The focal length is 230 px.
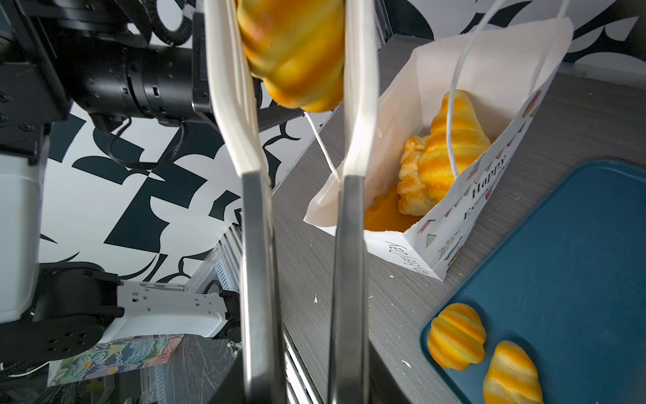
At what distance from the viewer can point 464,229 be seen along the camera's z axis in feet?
0.967

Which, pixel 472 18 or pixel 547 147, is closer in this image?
pixel 547 147

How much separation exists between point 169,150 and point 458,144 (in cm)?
58.4

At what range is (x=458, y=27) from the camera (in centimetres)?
51.3

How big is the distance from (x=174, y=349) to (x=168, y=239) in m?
0.332

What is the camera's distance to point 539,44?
0.618ft

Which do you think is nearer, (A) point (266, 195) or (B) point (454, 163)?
(A) point (266, 195)

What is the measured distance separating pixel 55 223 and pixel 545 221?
3.049ft

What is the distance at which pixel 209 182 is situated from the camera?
2.121ft

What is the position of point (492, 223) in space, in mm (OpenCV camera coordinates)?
(307, 30, 377)

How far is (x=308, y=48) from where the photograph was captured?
0.290ft

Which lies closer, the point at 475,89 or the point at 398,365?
the point at 475,89

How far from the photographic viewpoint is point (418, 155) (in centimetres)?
32.2

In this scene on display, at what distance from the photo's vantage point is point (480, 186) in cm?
24.0

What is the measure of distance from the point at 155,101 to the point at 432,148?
0.282m

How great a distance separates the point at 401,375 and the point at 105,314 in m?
0.450

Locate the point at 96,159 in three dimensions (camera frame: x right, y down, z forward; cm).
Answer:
(-44.9, -8.9, 47.9)

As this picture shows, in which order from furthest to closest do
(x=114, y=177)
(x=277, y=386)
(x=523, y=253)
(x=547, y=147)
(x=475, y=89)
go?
(x=114, y=177), (x=547, y=147), (x=523, y=253), (x=475, y=89), (x=277, y=386)

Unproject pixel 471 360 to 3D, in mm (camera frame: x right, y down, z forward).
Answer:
(227, 203, 315)

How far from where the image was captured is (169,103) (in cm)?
17.1

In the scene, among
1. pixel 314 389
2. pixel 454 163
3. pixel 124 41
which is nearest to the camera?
pixel 124 41

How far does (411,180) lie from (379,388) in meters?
0.306

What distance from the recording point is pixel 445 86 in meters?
0.268
